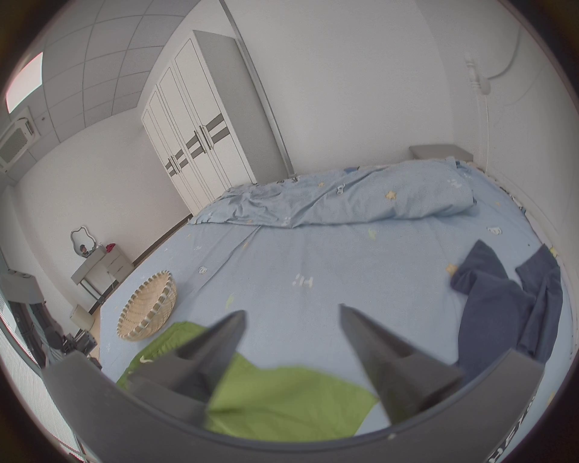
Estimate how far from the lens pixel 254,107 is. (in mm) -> Roughly 1184 millimetres
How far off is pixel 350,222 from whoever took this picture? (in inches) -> Roughly 18.4 inches
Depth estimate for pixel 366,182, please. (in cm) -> Roughly 51.4 centimetres
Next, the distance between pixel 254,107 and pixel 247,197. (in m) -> Roughly 1.020 metres
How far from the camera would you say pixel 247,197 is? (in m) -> Roughly 0.840 metres
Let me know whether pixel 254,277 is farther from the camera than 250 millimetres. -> Yes
